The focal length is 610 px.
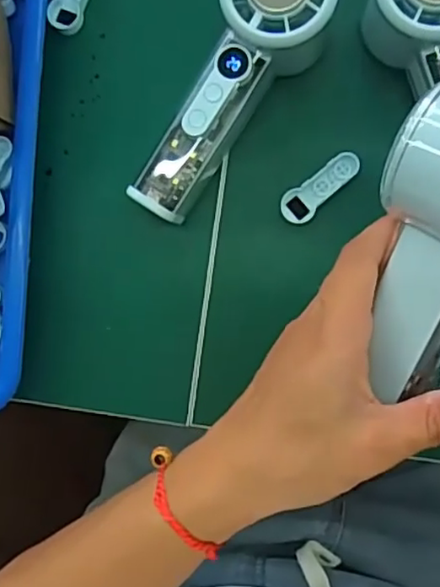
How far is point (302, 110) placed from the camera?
0.34 m

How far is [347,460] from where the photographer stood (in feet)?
0.76

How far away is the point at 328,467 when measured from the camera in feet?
0.77

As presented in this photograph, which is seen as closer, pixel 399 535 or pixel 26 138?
pixel 26 138

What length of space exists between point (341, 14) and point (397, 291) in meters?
0.18

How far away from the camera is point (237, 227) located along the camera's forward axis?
34.6 centimetres

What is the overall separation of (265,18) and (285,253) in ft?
0.40

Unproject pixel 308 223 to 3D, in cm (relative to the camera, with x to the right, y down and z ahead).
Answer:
(5.0, -4.0, 34.0)

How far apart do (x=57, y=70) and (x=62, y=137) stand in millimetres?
39

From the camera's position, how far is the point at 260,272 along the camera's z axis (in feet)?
1.14

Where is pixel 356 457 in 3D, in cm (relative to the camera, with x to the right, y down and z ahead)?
(5.3, 6.3, 23.2)

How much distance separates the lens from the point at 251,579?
1.310 ft

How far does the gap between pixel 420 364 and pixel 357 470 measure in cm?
5.0

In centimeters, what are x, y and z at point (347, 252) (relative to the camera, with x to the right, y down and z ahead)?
(5.3, -1.7, 24.9)

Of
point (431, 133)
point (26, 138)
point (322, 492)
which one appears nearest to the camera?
point (431, 133)

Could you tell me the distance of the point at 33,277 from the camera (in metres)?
0.36

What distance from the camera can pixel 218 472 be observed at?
0.813 ft

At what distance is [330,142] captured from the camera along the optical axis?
33.8 cm

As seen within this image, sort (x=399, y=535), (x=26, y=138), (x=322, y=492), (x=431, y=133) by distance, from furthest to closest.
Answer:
1. (x=399, y=535)
2. (x=26, y=138)
3. (x=322, y=492)
4. (x=431, y=133)

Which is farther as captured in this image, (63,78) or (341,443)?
(63,78)

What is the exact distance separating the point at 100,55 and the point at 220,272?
14.7 centimetres

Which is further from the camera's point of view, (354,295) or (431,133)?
(354,295)
